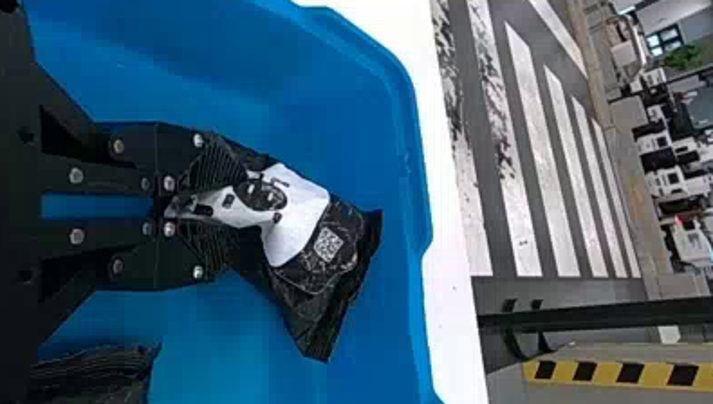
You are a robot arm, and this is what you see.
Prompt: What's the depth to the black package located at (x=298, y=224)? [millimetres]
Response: Looks like 178 millimetres.

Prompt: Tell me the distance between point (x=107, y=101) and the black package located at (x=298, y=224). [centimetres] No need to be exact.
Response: Roughly 11 centimetres in a straight line.

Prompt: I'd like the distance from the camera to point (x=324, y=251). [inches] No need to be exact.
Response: About 7 inches from the camera.

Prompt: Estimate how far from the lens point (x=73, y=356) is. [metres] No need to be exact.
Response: I'd say 0.14 metres.

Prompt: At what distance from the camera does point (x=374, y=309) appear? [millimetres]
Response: The camera is 220 millimetres from point (x=374, y=309).

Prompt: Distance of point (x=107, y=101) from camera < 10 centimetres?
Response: No

